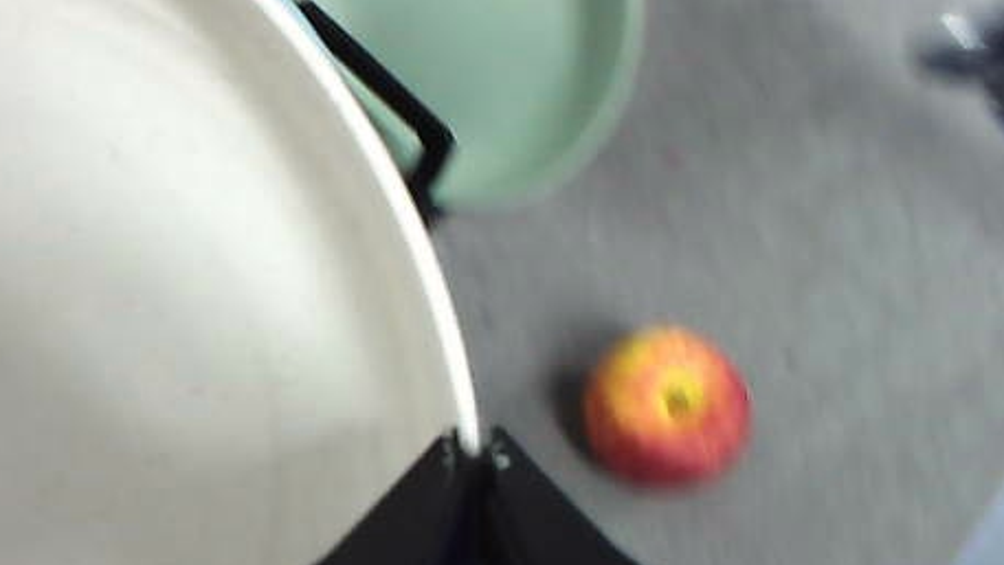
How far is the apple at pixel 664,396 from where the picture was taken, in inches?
16.9 in
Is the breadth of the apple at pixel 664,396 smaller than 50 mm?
no
